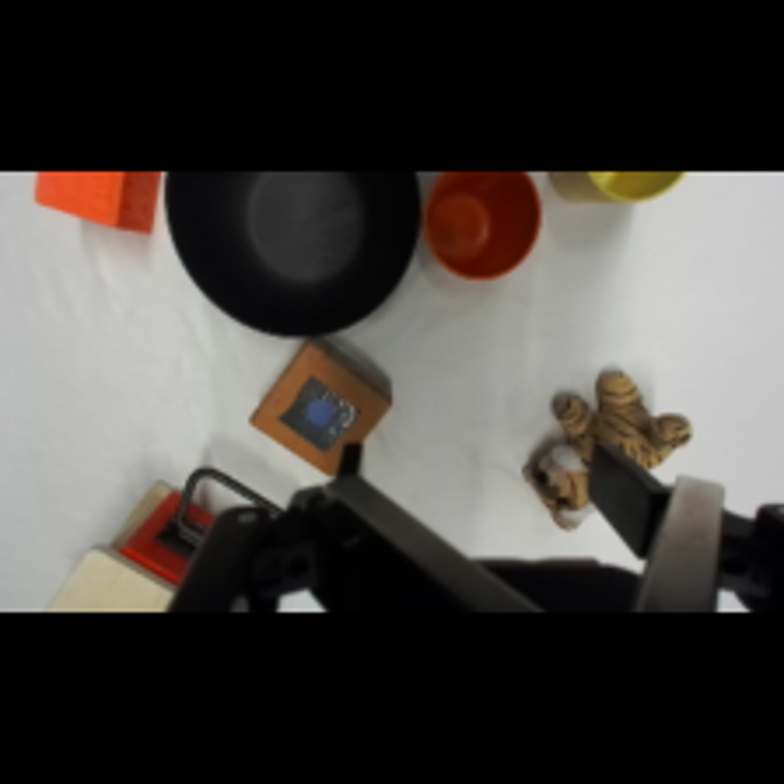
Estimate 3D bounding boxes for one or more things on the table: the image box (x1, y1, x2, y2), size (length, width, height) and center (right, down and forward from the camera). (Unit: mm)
- tiger plush toy: [525, 371, 693, 532], [134, 82, 74], [180, 48, 381] mm

